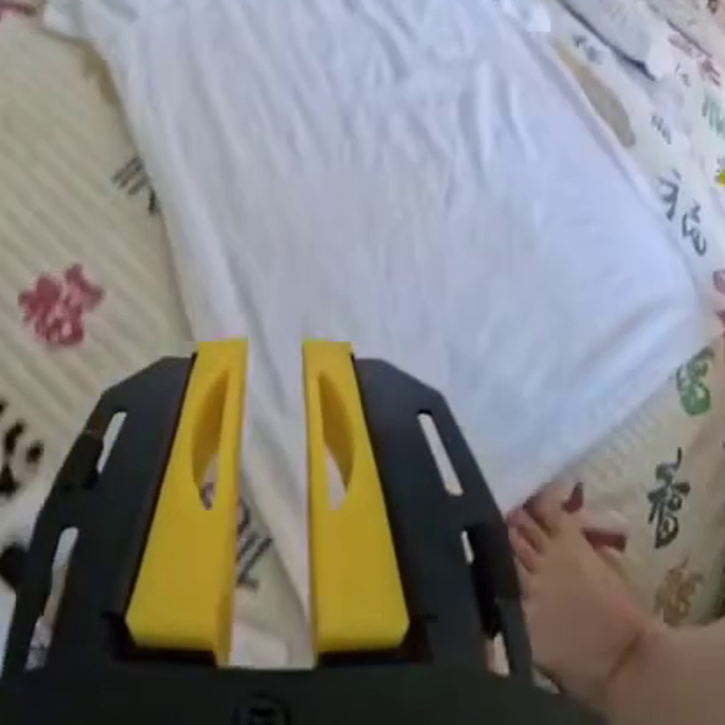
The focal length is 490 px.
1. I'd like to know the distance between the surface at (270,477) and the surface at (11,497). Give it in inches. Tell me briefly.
Roughly 6.5 inches in a straight line.
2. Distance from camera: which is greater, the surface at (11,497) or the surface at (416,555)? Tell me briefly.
The surface at (11,497) is further away.
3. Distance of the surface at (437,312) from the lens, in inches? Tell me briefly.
Estimated at 15.9 inches.
